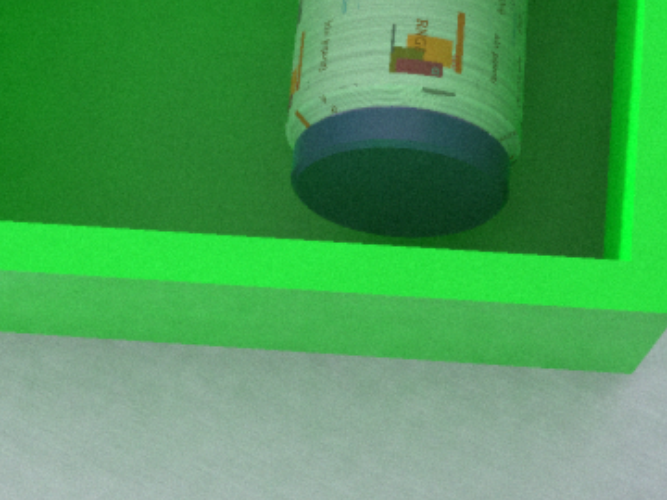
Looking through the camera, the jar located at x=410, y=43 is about 64.9 cm away.
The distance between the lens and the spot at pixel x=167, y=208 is 75.4 cm.
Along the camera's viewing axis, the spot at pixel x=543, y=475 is 73.1 cm out.
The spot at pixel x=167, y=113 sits 75.9 cm from the camera.
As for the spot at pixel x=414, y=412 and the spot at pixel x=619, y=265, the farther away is the spot at pixel x=414, y=412.
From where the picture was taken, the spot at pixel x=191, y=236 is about 53.1 cm away.
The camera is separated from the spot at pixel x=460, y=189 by 66.4 cm.
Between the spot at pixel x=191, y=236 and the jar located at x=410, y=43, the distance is 14.8 cm.
